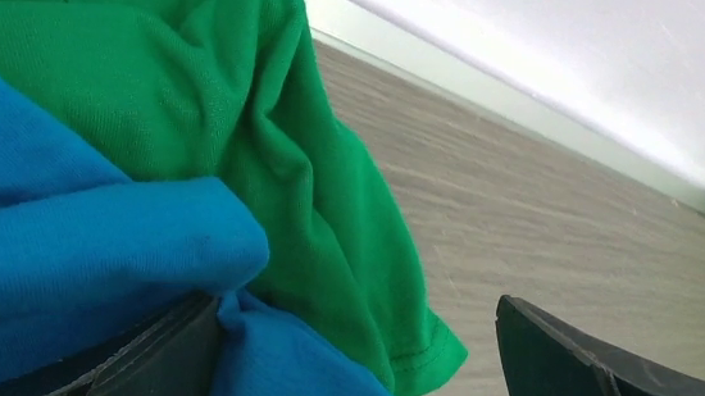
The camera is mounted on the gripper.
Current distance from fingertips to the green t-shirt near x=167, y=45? Approx. 3.5 inches.
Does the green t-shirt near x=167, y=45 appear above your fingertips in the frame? Yes.
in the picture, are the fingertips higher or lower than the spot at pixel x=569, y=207 Lower.
